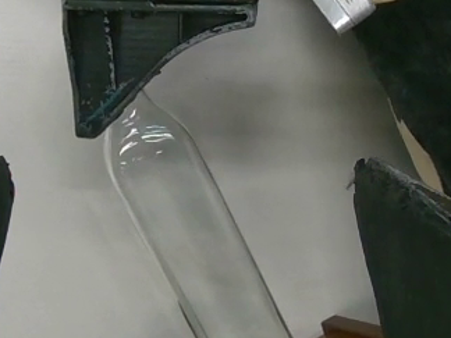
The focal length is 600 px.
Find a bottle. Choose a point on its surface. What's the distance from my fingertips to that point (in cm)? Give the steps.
Where the fingertips would meet: at (181, 170), depth ≈ 15.0 cm
Bottle: at (159, 173), depth ≈ 43.6 cm
Forward = object depth - fingertip depth = 43.6 - 15.0 = 28.6 cm
Right of the fingertips ≈ -1.9 cm
Down from the fingertips ≈ 3.4 cm
Total distance = √(forward² + right² + down²) = √(28.6² + (-1.9)² + 3.4²) = 28.9 cm
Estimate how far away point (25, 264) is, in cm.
39.9
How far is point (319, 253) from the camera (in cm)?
48.9
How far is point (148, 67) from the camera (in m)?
0.323
